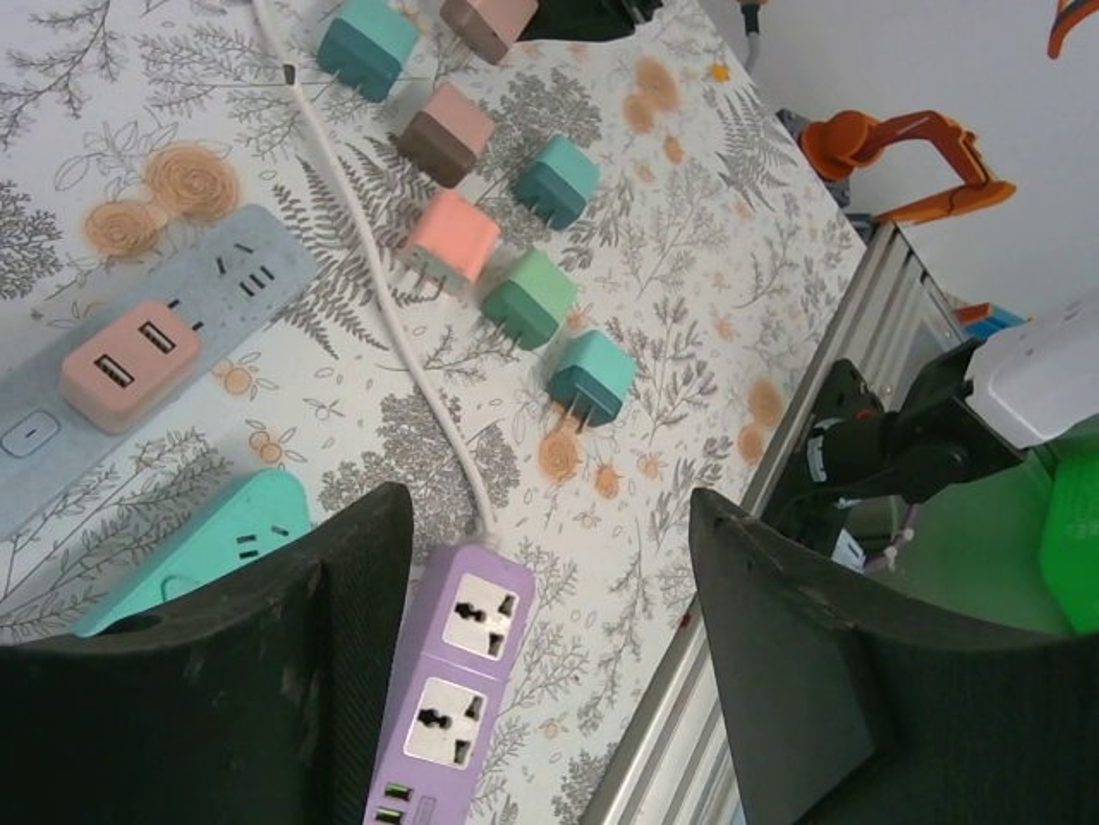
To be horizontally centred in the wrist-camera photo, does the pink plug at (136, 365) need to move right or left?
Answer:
right
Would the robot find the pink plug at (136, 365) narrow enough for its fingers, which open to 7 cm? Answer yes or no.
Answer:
yes
